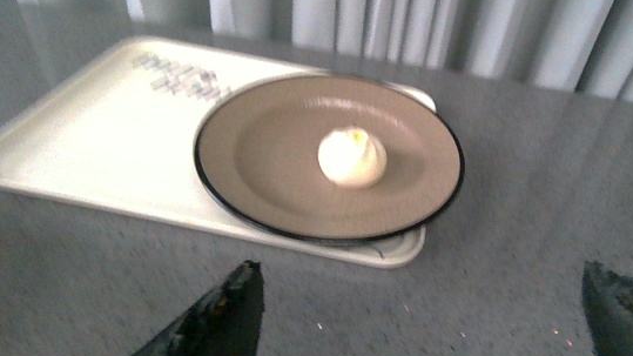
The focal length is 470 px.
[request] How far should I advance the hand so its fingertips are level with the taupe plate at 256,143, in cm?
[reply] 30.7 cm from the fingertips.
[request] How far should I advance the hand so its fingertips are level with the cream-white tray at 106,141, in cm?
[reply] 31.6 cm from the fingertips.
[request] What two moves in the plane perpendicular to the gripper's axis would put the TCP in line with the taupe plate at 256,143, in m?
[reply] The gripper should go 0.119 m left and 0.124 m down.
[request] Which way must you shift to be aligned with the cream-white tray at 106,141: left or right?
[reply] Left, no doubt.
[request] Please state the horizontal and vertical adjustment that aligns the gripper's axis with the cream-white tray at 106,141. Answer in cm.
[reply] Move 26.4 cm left and 12.6 cm down.
